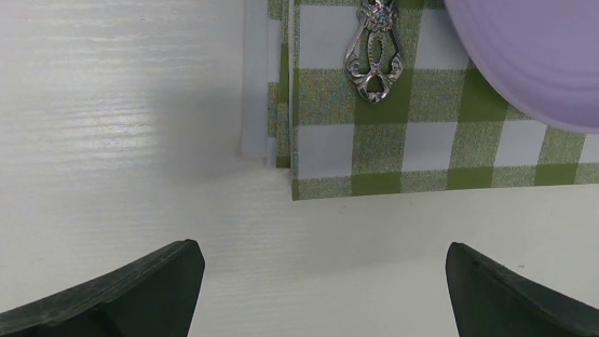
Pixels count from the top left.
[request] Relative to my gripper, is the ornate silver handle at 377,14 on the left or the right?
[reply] right
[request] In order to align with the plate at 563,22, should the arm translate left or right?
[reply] right
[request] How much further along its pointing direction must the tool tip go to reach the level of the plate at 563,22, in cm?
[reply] 9
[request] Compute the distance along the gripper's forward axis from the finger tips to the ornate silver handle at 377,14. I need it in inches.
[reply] 3
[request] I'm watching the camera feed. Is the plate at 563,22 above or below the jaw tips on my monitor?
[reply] above
